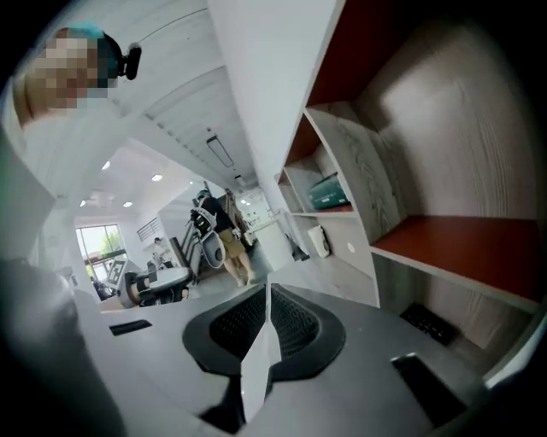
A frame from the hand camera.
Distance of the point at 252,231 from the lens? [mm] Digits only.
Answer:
1515
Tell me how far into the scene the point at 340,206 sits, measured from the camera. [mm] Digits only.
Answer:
325
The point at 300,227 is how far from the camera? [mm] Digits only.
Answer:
850
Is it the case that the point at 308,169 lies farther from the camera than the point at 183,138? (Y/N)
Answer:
N.
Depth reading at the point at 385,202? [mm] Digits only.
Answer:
203
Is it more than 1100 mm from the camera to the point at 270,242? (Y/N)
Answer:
Y.
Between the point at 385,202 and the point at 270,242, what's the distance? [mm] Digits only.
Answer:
1416
